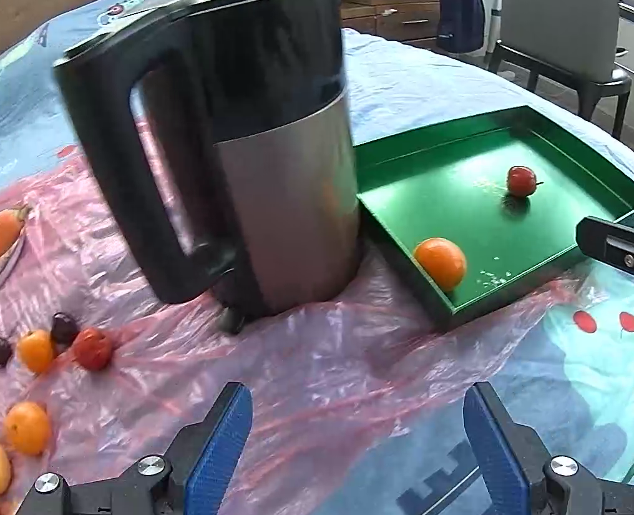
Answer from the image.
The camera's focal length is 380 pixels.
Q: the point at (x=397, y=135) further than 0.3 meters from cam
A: Yes.
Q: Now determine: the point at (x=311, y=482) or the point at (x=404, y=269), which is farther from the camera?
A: The point at (x=404, y=269).
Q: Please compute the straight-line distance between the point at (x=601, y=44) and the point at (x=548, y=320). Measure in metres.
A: 1.055 meters.
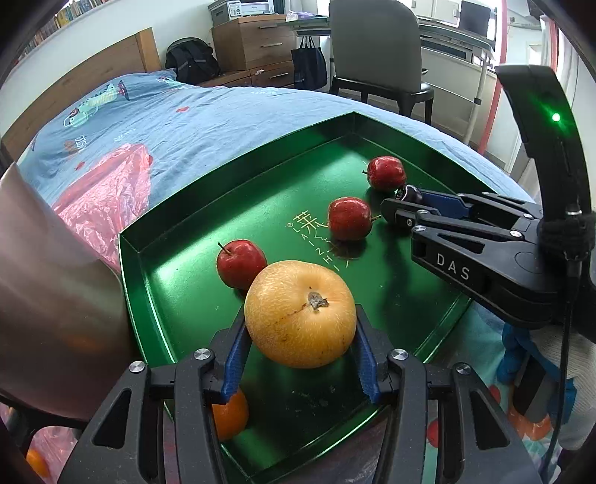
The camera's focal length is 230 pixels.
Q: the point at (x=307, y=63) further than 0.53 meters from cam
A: Yes.
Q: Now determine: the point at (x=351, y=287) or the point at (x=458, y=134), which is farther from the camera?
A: The point at (x=458, y=134).
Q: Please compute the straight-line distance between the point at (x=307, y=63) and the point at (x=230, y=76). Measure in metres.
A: 0.511 meters.
